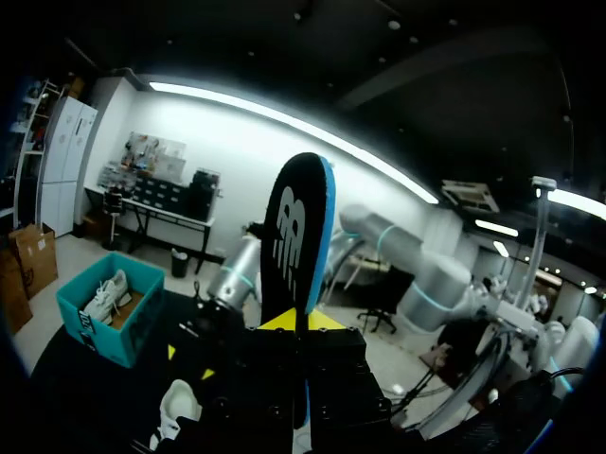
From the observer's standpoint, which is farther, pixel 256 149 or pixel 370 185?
pixel 370 185

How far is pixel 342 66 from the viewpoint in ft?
6.357

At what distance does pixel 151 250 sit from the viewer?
2467 mm

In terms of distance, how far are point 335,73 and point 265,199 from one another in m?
2.200

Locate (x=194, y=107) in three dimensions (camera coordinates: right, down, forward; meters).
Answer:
(-1.752, -1.996, 2.358)

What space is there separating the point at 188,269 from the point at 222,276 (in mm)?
2555

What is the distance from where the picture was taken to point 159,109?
214.9 centimetres

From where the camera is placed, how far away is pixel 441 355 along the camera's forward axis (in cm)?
86.8

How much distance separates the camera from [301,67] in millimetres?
2161

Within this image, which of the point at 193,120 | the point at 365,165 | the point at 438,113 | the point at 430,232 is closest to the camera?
the point at 438,113

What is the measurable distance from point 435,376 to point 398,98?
3660 mm

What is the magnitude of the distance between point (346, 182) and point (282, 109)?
1685 mm

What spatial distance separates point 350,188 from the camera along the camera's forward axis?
3.474 metres

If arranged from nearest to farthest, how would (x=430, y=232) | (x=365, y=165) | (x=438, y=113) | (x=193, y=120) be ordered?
(x=438, y=113)
(x=193, y=120)
(x=365, y=165)
(x=430, y=232)

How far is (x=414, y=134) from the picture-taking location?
2.895m

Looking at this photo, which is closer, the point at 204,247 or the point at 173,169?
the point at 173,169

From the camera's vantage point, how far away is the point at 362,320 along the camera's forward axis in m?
2.762

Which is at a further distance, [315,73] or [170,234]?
[170,234]

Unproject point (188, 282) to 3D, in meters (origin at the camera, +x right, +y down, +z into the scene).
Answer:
(-1.477, 0.632, 2.188)

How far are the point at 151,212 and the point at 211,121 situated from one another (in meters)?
1.733

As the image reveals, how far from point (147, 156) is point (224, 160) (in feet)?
4.449

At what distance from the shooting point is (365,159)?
3.176m

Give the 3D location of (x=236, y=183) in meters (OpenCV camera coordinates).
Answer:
(-1.032, -0.749, 2.822)
